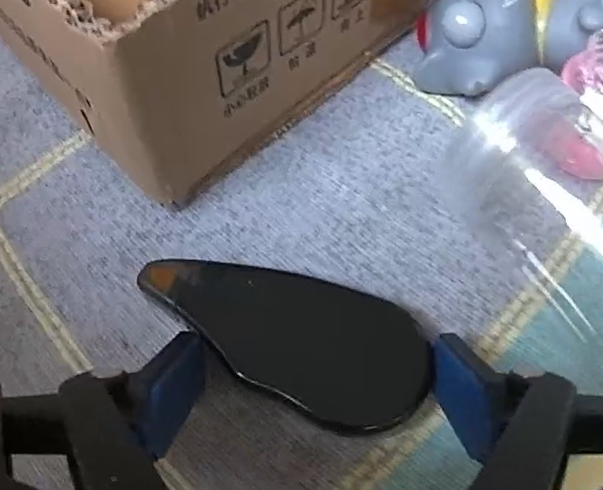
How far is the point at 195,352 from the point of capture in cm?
13.4

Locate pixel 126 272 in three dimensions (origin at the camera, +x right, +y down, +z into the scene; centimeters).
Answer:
(-5.5, 0.9, 18.0)

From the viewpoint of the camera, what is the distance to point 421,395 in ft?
0.48

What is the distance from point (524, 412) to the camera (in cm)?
8.4

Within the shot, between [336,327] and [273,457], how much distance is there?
0.131 feet

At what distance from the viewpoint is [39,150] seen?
205 millimetres

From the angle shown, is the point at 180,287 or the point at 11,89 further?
the point at 11,89

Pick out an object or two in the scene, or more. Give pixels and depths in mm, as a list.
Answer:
- cardboard box (294, 24): 170 mm
- grey toy (493, 36): 186 mm

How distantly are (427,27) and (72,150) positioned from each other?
141 millimetres

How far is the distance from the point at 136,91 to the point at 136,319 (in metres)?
0.07

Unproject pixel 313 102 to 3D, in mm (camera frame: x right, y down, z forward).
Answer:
(4, -52, 210)

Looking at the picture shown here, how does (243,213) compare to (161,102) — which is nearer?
(161,102)

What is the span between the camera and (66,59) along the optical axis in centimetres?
15.3

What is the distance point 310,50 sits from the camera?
18.6cm

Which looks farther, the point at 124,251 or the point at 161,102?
the point at 124,251

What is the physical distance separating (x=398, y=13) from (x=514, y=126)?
9.1 centimetres

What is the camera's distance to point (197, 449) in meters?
0.15

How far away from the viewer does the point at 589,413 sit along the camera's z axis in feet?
0.29
